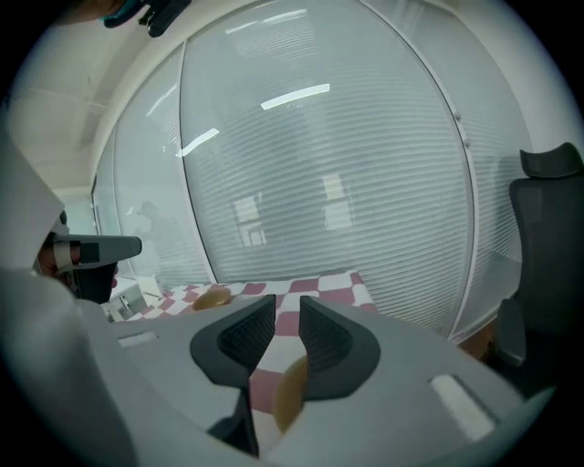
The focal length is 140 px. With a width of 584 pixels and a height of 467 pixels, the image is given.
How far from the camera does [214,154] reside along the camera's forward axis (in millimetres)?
418

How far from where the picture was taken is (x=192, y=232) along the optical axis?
0.498 meters

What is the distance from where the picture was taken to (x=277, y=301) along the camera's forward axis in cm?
32.3

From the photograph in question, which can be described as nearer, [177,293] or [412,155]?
[412,155]

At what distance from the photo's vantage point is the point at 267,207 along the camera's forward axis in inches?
16.66

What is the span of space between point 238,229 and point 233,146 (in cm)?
28.4

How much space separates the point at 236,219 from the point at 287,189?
202 millimetres

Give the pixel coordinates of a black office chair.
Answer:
(548, 247)

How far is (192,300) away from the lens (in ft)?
1.272

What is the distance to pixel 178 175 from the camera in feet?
1.505

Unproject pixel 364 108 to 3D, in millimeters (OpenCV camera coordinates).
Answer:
(215, -360, 302)

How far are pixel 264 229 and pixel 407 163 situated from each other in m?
0.488

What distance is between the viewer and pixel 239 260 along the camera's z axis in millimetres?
483

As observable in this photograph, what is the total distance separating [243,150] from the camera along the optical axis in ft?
1.309

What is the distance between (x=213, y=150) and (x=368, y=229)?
1.901ft

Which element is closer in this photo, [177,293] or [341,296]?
[341,296]

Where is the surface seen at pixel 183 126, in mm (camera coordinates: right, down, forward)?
(-460, -443, 412)

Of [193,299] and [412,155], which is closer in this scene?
[412,155]
